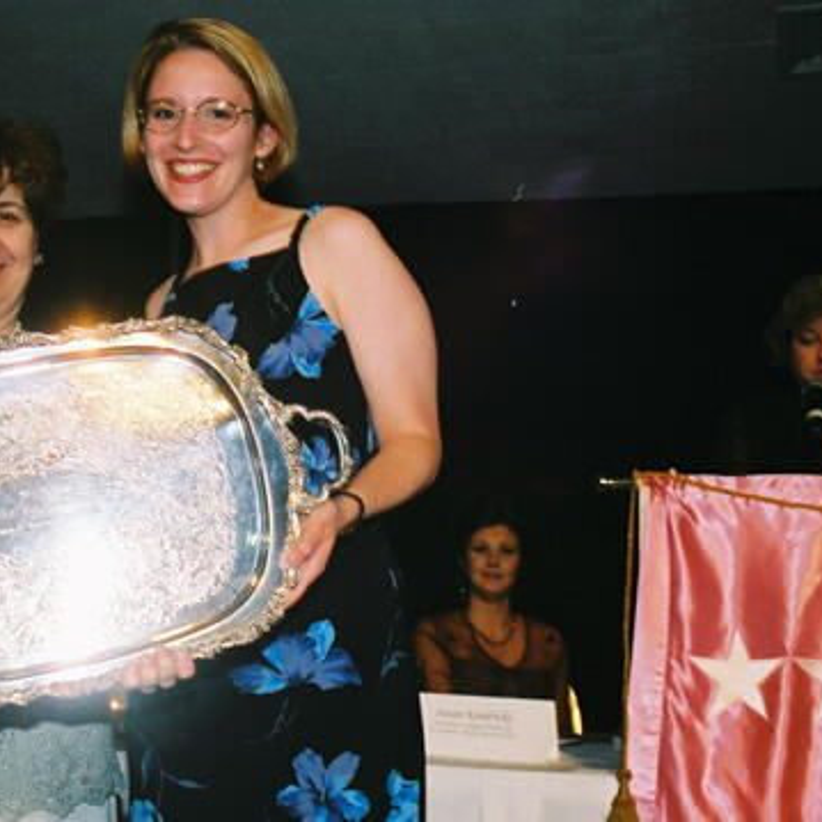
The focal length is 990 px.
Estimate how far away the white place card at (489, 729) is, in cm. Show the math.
Endpoints: (422, 726), (558, 734)
Real size ≈ 27.6 cm
Apparent size = √((558 - 422)² + (734 - 726)²) = 136 px
Distance = focal length · real size / apparent size = 990 · 27.6 / 136 = 200.9 cm
